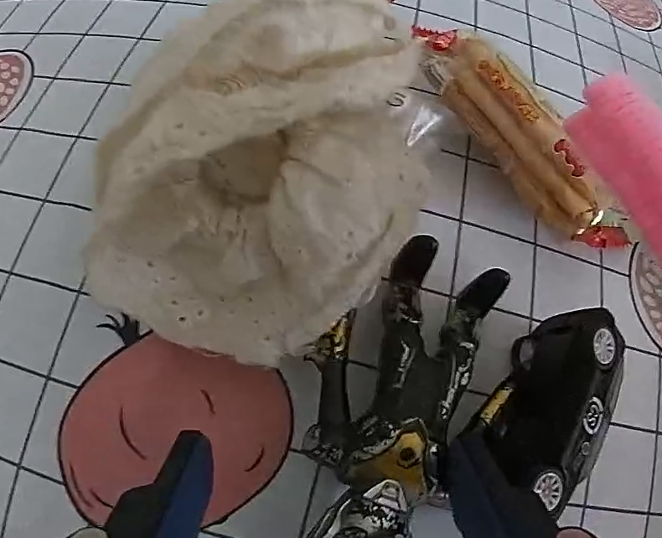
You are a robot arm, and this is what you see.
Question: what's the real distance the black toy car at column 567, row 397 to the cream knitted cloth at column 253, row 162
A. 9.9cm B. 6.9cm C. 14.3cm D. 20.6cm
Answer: A. 9.9cm

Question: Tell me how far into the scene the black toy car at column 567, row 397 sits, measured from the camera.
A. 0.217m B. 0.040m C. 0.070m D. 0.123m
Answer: D. 0.123m

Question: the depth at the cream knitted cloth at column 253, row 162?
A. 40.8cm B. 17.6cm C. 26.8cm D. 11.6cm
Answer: D. 11.6cm

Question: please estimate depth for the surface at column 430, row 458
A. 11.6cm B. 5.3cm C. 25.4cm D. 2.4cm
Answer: A. 11.6cm

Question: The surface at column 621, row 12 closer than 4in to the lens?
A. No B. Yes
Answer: A. No

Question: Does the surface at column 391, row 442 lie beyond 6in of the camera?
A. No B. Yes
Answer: A. No

